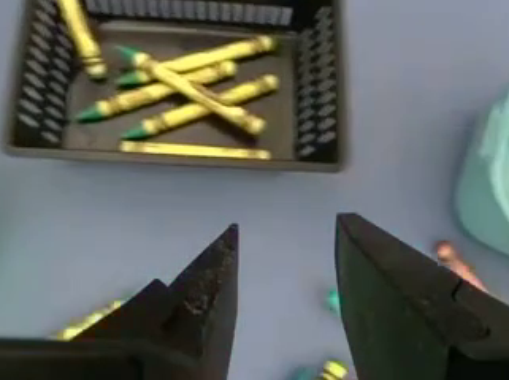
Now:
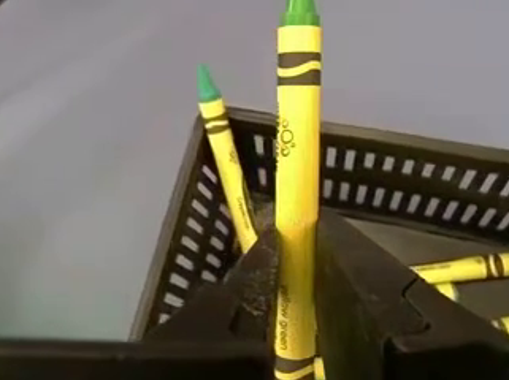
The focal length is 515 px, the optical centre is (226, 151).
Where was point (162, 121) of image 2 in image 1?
out of view
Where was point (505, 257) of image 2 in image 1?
[263, 38]
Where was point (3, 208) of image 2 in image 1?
out of view
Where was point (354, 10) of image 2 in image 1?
out of view
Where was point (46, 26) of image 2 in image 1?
out of view
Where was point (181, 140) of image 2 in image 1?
out of view
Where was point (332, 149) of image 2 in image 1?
out of view
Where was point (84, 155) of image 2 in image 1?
out of view
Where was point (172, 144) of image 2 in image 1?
out of view
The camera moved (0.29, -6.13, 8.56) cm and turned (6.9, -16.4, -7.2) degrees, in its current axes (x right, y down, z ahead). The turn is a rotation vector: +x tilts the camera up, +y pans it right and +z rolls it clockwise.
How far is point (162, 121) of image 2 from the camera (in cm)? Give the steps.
Match in image 1: out of view, so can't triangulate
Depth by eye ≈ 25.2 cm
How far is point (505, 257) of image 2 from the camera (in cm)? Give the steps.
Match in image 1: (263, 38)
Lens distortion: small
Corrected for the turn = (263, 38) rotated by (-6.9, 16.4, 7.2) degrees = (427, 112)
Parallax in y = 112 − 257 = -145 px
Pixels from centre = 112 − 151 = -39 px
Depth = (focal length × move down − pixels from centre × move ahead) ÷ parallax = (515 × (-6.13) − (-39) × 8.56) ÷ (-145) = (-3156.95 − (-333.84)) ÷ (-145) = -2823.11 ÷ (-145) = 19.5 cm
